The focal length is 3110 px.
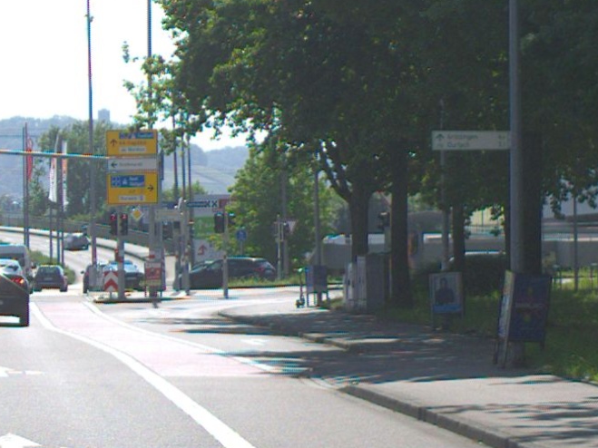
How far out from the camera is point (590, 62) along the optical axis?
46.1 meters

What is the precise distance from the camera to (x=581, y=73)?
151ft

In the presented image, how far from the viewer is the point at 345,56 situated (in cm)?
6037

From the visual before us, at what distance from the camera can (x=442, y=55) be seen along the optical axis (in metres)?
56.1

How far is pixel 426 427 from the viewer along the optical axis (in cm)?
2847

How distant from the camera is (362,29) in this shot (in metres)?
60.5

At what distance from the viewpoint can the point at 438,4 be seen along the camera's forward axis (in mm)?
49953
